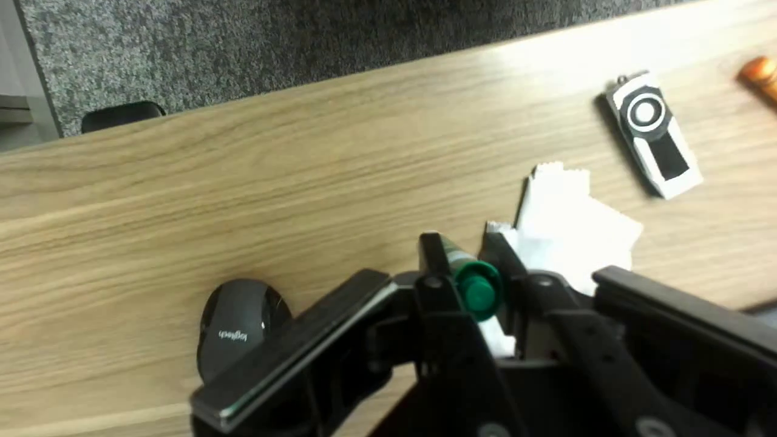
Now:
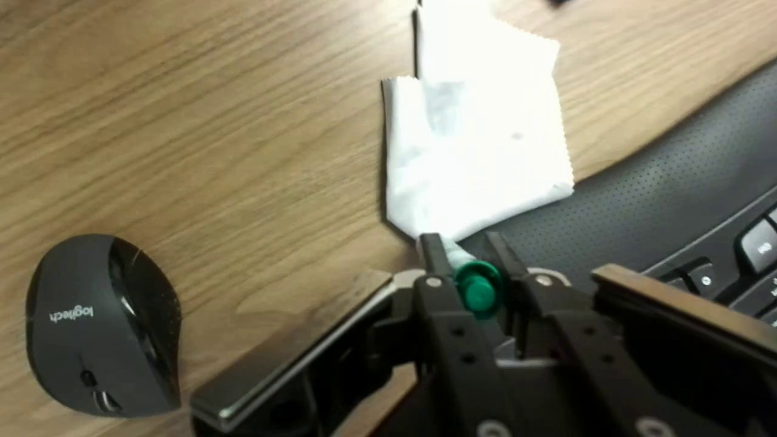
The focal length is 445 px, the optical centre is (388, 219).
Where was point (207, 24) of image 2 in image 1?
[370, 155]
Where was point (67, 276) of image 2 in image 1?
[233, 308]
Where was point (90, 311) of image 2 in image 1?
[245, 336]
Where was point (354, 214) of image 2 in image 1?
hidden
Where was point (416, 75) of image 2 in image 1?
[515, 226]
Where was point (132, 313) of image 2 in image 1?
hidden
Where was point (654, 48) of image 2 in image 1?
[730, 248]
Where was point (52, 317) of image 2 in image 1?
[220, 333]
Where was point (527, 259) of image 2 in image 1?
hidden
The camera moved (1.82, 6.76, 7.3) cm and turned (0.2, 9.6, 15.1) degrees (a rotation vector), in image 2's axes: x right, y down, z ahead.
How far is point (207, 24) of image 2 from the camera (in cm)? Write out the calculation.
Same point in image 1: (370, 155)
Lens distortion: small
Without the rotation = (370, 155) rotated by (-0.2, -9.6, -15.1) degrees = (279, 172)
Parallax in y = 172 - 24 = 148 px
Pixels from centre = 172 - 219 = -47 px
Depth = (focal length * move down - pixels from centre * move ahead) / parallax = (445 * 6.76 - (-47) * 7.3) / 148 = (3008.2 - (-343.1)) / 148 = 3351.3 / 148 = 22.6 cm
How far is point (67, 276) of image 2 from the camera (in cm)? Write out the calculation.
Same point in image 1: (233, 308)
Lens distortion: small
Without the rotation = (233, 308) rotated by (-0.2, -9.6, -15.1) degrees = (176, 366)
Parallax in x = 176 - 67 = 109 px
Pixels from centre = 176 - 388 = -212 px
Depth = (focal length * move right - pixels from centre * move ahead) / parallax = (445 * 1.82 - (-212) * 7.3) / 109 = (809.9 - (-1547.6)) / 109 = 2357.5 / 109 = 21.6 cm
